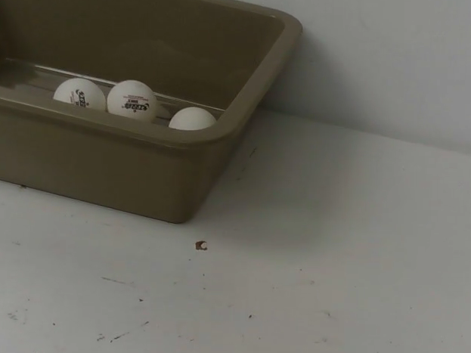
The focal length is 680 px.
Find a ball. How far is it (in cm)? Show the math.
Location: (131, 100)
Edge pixels: (109, 93), (158, 105)
Size in the image = sqrt((158 - 109)**2 + (105 - 93)**2) = 50 px
Physical size ~ 3.8 cm
Distance from the camera = focal length * physical size / size in the image = 680 * 3.8 / 50 = 51.7 cm
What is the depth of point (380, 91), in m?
0.601
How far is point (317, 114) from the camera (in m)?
0.629
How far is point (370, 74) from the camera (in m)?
0.594
